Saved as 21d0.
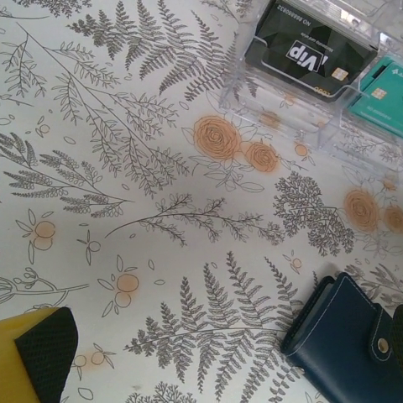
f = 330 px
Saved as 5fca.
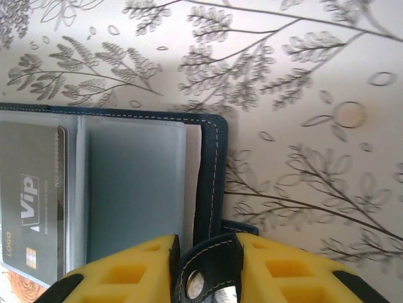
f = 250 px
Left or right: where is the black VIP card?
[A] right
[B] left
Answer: [B]
